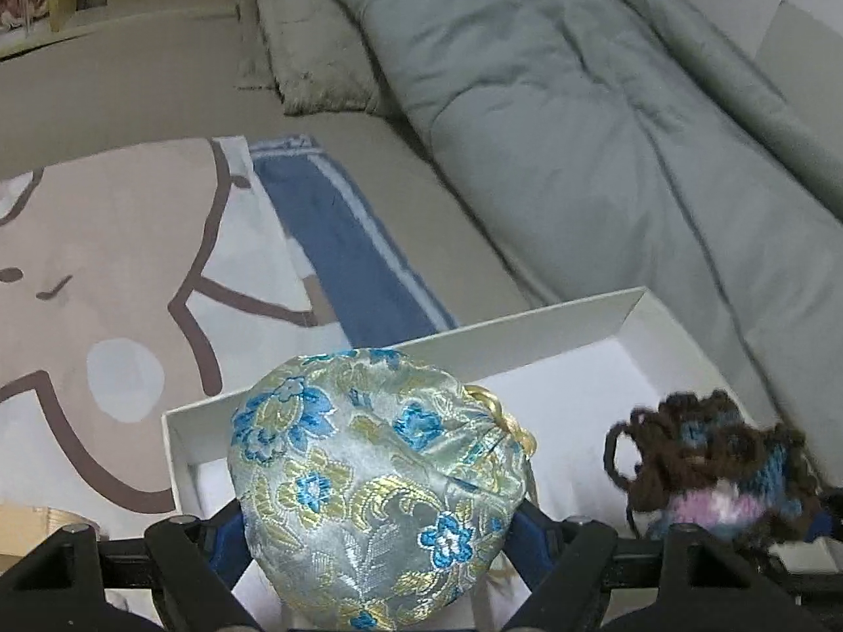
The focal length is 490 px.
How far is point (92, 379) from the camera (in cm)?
24.5
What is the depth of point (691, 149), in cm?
32.4
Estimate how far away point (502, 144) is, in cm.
38.0
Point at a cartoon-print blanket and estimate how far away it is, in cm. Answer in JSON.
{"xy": [54, 297], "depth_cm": 27.2}
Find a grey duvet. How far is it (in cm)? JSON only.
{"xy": [612, 100], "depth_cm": 39.3}
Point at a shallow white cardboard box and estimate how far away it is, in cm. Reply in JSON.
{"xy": [552, 324], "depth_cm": 28.3}
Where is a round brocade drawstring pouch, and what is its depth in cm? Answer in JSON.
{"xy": [376, 487], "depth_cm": 11.5}
